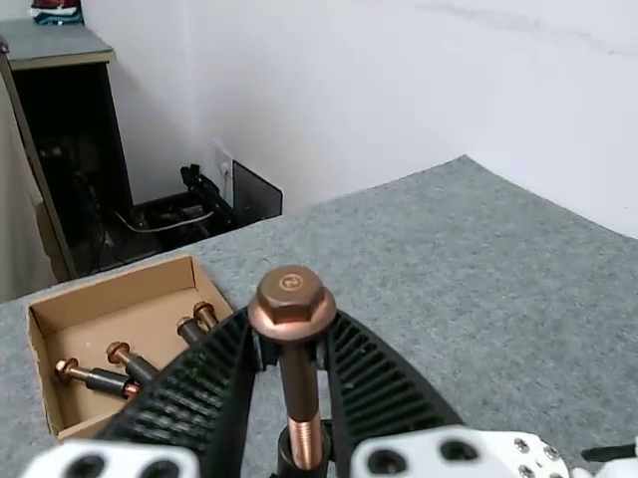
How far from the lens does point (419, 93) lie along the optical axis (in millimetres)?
764

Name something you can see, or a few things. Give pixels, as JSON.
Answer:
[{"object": "copper bolt", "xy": [291, 340]}]

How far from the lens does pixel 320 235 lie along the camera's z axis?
1.879ft

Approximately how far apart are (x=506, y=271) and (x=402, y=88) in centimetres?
41.9

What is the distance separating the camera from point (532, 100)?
61.0cm

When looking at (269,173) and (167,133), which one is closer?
(269,173)

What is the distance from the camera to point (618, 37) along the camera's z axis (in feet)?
1.668

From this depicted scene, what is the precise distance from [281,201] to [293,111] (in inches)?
10.34

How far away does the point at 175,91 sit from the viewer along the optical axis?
58.14 inches

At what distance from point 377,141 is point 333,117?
134 millimetres

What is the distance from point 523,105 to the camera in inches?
24.53

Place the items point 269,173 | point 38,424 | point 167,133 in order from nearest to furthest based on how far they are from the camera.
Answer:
point 38,424, point 269,173, point 167,133

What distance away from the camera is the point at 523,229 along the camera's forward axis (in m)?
0.557

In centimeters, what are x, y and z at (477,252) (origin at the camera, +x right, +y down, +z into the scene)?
(19.8, 2.1, 52.6)

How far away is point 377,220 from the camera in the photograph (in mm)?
591

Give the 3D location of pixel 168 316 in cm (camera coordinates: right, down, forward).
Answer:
(-13.8, 8.2, 45.5)

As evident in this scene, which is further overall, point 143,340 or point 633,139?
point 633,139
